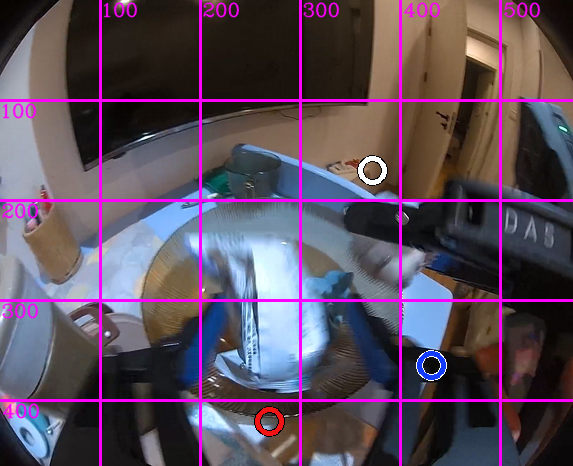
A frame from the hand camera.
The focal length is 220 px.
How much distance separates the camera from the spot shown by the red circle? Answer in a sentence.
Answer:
The camera sees the spot shown by the red circle at a depth of 0.155 m.
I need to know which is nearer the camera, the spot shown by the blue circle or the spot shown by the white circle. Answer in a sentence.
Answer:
The spot shown by the blue circle and the spot shown by the white circle differ in depth, and the closer of them is the spot shown by the blue circle.
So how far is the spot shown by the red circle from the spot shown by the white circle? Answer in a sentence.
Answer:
The direct distance between the spot shown by the red circle and the spot shown by the white circle works out to 1.746 m.
